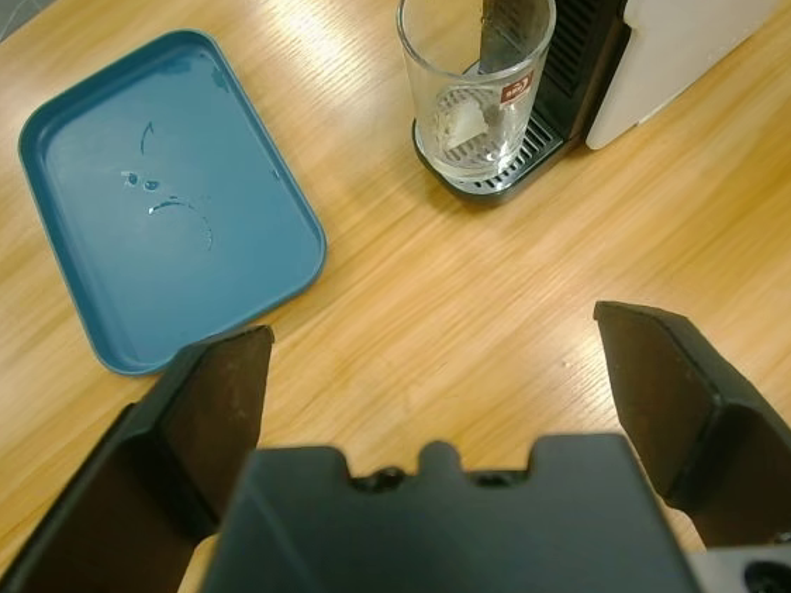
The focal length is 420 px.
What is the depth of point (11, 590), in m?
0.051
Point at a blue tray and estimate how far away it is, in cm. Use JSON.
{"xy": [165, 196], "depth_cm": 30.0}
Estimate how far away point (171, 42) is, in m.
0.315
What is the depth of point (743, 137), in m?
0.288
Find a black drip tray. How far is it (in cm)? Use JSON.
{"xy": [510, 182], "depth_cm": 26.5}
